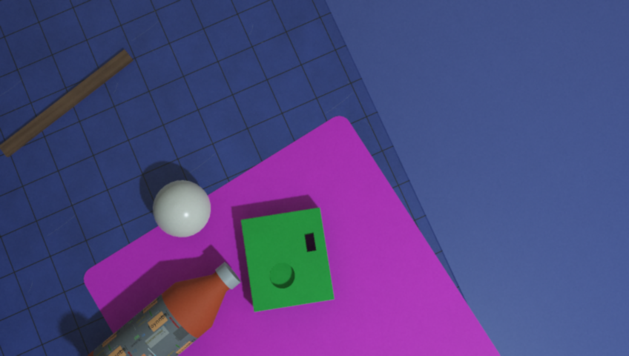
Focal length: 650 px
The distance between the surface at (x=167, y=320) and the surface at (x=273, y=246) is 144 millimetres.
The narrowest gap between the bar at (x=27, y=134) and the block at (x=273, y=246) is 247 millimetres.
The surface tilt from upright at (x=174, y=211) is 80°.
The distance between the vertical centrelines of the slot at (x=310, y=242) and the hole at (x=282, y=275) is 51 millimetres.
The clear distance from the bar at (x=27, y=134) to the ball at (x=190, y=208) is 162 millimetres.
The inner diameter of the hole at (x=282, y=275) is 30 millimetres.
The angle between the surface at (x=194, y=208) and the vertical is 52°.
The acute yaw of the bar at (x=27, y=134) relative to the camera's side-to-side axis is 39°.
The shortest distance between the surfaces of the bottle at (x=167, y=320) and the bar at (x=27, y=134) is 258 millimetres.
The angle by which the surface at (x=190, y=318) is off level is 21°.
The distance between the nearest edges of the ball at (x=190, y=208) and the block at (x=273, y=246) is 37 millimetres.
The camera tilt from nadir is 7°.
